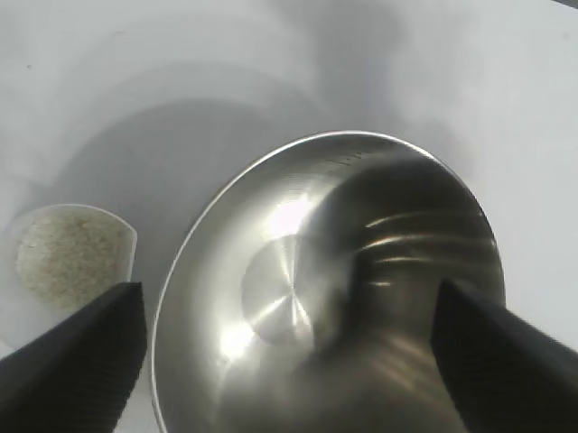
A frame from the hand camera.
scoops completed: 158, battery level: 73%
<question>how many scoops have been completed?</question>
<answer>158 scoops</answer>
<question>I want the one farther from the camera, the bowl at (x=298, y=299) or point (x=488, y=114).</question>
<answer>Point (x=488, y=114).</answer>
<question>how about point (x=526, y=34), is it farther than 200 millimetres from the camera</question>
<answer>Yep.</answer>
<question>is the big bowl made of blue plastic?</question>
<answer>no, the big bowl is shiny silver metal.</answer>
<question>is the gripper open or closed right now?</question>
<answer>it's open</answer>
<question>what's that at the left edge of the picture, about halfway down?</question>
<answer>it's a small clear container with something pale and grainy in it.</answer>
